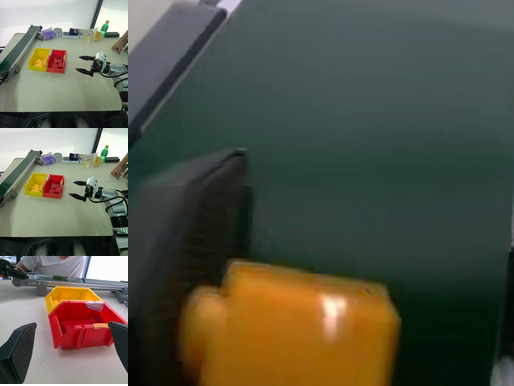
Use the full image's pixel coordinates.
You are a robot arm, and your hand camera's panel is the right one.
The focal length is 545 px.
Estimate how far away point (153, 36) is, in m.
0.130
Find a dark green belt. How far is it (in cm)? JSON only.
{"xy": [399, 66], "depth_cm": 13.2}
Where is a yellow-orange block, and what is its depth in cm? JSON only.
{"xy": [284, 347], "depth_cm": 6.5}
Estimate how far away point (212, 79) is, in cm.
12.5
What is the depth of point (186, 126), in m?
0.116
